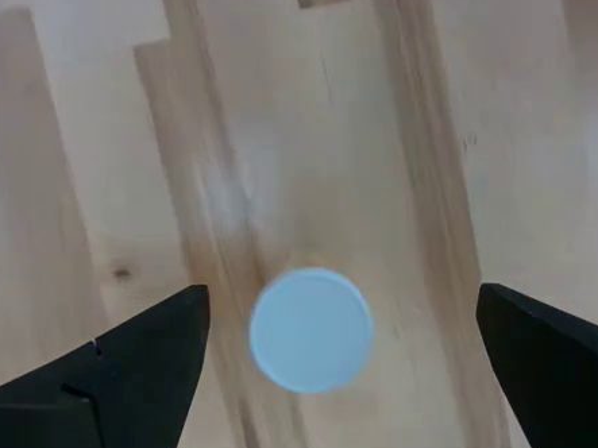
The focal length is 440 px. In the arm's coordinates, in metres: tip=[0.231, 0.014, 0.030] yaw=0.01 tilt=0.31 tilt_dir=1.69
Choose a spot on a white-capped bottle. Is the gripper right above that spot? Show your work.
White-capped bottle: pixel (312, 331)
Where the gripper would land: (356, 306)
Error right in the picture: about -0.010 m
Error up in the picture: about -0.001 m
Picture right, in the arm's axes = (cos(yaw), sin(yaw)) = (cos(0.01), sin(0.01)) = (1.000, 0.010)
Picture up, in the arm's axes = (-sin(yaw), cos(yaw)) = (-0.010, 1.000)
Move = error right * picture right + error up * picture up = -0.010 * (1.000, 0.010) + (-0.001) * (-0.010, 1.000) = (-0.010, -0.001) m
New position = tip + move = (0.231, 0.014) + (-0.010, -0.001) = (0.221, 0.013) m
Length of the move = sqrt((-0.010)^2 + (-0.001)^2) = 0.010 m
Lined up (within 0.02 m)? 0.010 < 0.02, so yes
